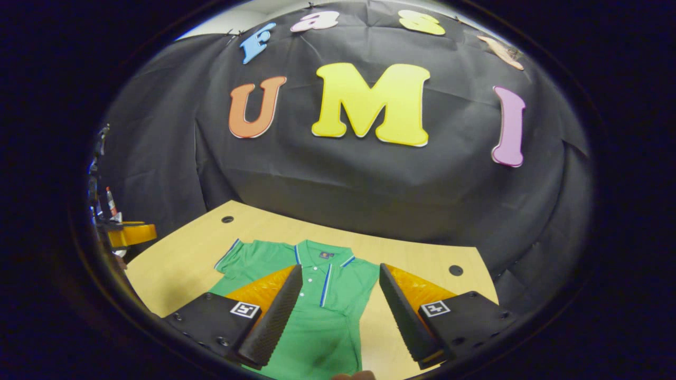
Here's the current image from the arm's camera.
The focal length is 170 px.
Prompt: Distance between the spot at 290,296 and the spot at 363,212 please
(Unit: centimetres)
Response: about 46.8 cm

Prompt: Compare the depth of the spot at 290,296 and the spot at 338,309. Which is farther?
Response: the spot at 338,309

Prompt: hey which is further back, the spot at 404,257 or the spot at 461,153
Response: the spot at 404,257

Prompt: Depth reading at the spot at 317,69, in centimetres?
Response: about 42.4 cm

Prompt: If you stretched a string from the spot at 404,257 straight to the spot at 338,309, how long would it be, in centimetres?
Response: about 28.2 cm

